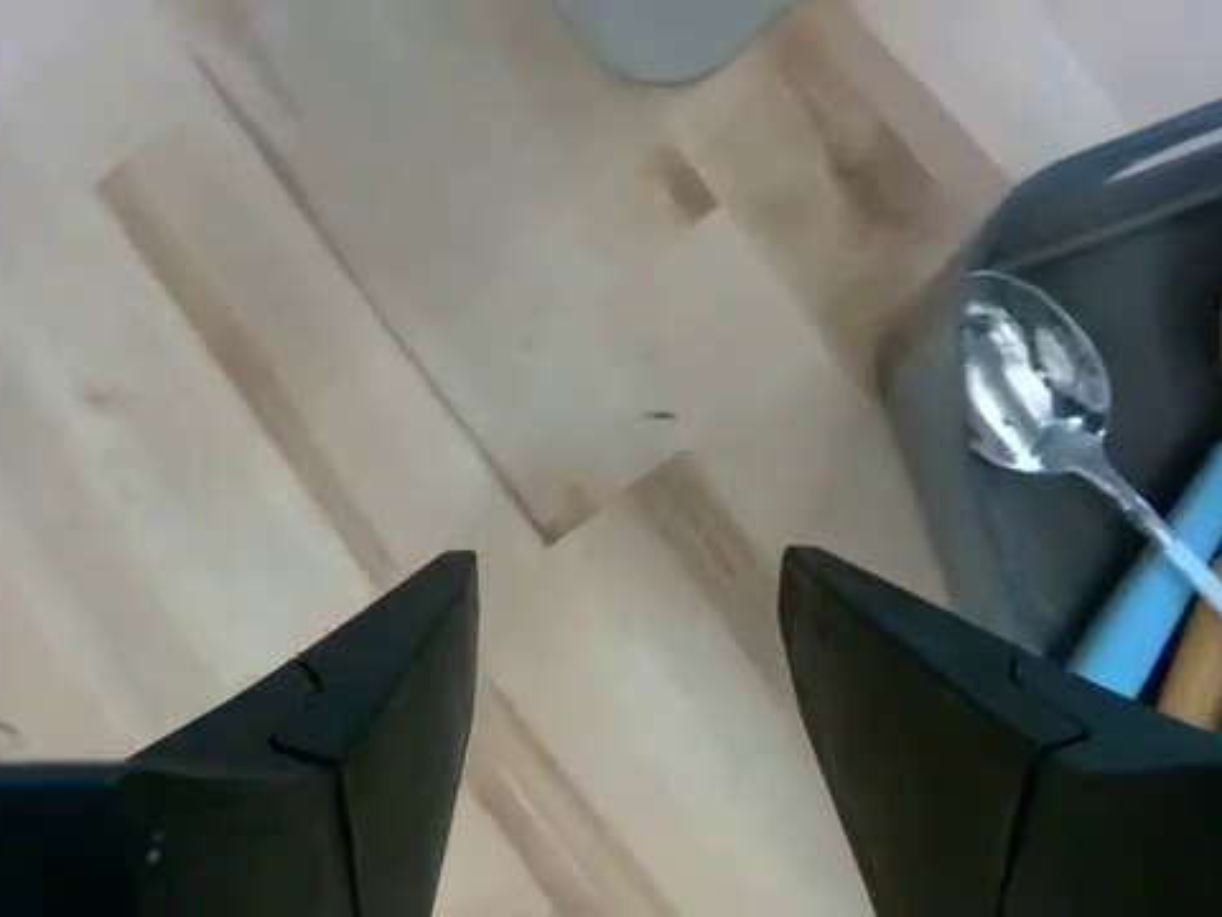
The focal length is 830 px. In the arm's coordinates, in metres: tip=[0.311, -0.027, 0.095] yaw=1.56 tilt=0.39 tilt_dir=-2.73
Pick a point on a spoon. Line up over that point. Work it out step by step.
Spoon: at (1034, 368)
Spot straight below the gripper: (679, 524)
Error right in the image: about 0.080 m
Error up in the image: about 0.037 m
Image right, in the arm's axes = (cos(yaw), sin(yaw)) = (cos(1.56), sin(1.56)) = (0.011, 1.000)
Image up, in the arm's axes = (-sin(yaw), cos(yaw)) = (-1.000, 0.011)
Move = error right * image right + error up * image up = 0.080 * (0.011, 1.000) + 0.037 * (-1.000, 0.011) = (-0.036, 0.080) m
Goal = tip + move = (0.311, -0.027) + (-0.036, 0.080) = (0.275, 0.053) m
Length of the move = sqrt((-0.036)^2 + 0.080^2) = 0.088 m
Lined up before the move (within 0.02 m)? 0.088 >= 0.02, so no
